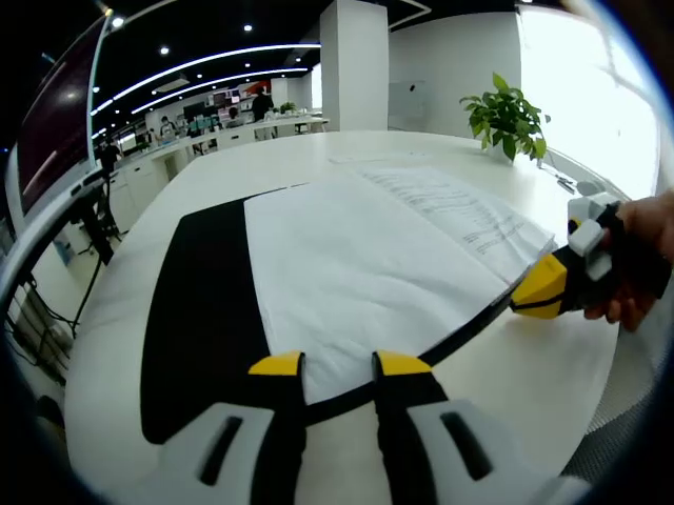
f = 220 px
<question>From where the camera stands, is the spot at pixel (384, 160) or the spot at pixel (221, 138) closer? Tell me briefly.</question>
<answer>That would be the spot at pixel (384, 160).</answer>
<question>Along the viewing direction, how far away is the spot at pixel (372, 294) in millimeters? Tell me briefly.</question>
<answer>160 mm or so.</answer>
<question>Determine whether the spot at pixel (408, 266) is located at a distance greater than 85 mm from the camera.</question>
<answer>yes</answer>
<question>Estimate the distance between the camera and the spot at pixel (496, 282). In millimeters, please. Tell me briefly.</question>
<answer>Its depth is about 154 mm.</answer>
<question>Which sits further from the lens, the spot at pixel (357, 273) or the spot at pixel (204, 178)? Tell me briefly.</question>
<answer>My answer is the spot at pixel (204, 178).</answer>
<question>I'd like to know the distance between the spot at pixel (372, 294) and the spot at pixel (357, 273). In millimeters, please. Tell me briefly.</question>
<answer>About 25 mm.</answer>
